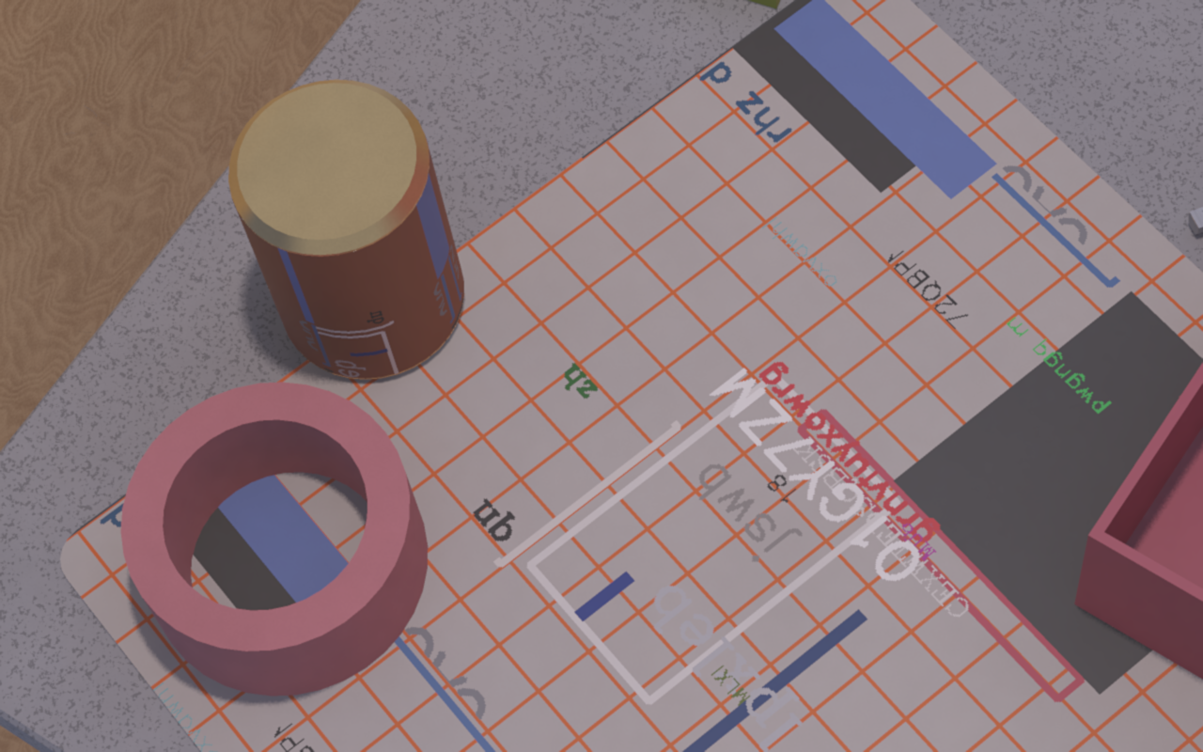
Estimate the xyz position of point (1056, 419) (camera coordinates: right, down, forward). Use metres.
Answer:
(0.174, 0.017, 1.044)

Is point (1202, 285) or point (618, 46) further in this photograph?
point (618, 46)

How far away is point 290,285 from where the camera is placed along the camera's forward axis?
1.010m

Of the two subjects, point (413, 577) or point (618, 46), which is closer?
point (413, 577)

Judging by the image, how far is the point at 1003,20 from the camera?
112.6 centimetres

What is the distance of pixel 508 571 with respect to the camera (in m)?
1.035

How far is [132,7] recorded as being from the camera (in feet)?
4.468

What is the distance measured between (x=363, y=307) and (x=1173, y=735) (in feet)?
1.099

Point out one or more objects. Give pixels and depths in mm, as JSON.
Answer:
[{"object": "can", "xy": [349, 227], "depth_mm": 979}]

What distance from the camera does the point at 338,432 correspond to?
1013 millimetres

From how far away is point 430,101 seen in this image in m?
1.132

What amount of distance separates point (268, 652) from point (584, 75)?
29.3 cm

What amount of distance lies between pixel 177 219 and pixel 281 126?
52.1cm

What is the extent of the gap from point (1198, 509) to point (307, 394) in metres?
0.336

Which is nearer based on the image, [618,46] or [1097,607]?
[1097,607]

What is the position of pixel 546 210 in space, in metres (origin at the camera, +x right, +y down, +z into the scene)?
(-0.022, -0.067, 1.103)

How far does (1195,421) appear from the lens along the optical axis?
3.307 ft

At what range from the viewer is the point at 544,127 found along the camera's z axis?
112.2cm
